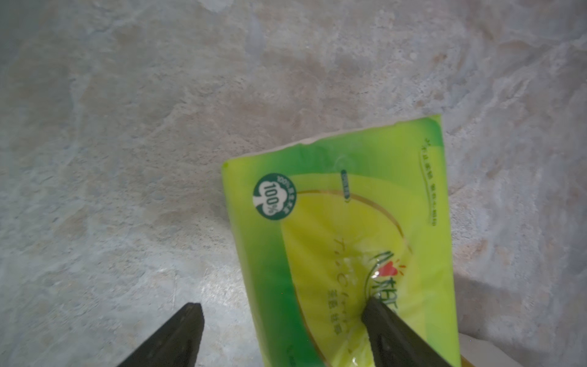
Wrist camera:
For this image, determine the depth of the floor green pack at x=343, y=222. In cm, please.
roughly 8.1 centimeters
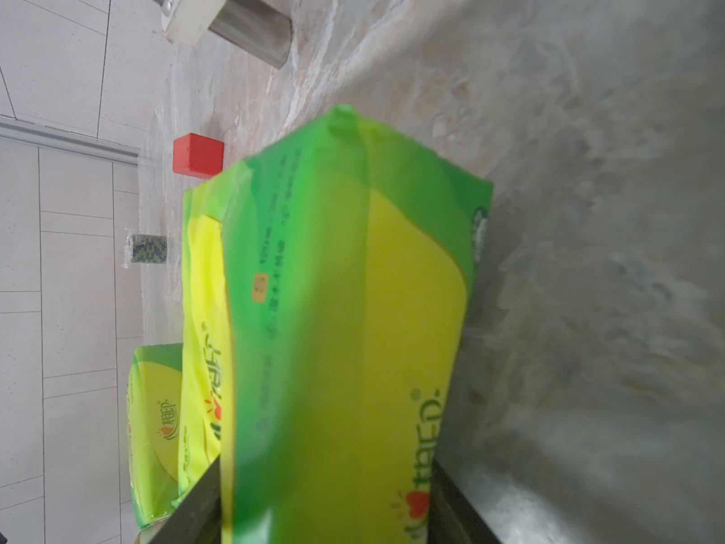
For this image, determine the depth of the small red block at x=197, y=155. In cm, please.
roughly 25.6 centimeters
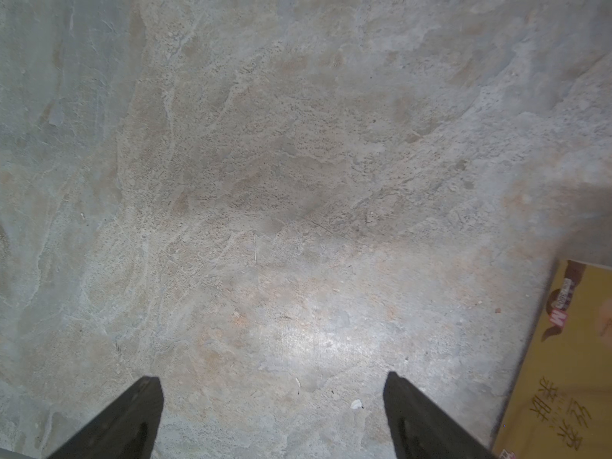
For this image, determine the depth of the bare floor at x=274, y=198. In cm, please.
roughly 18.5 centimeters
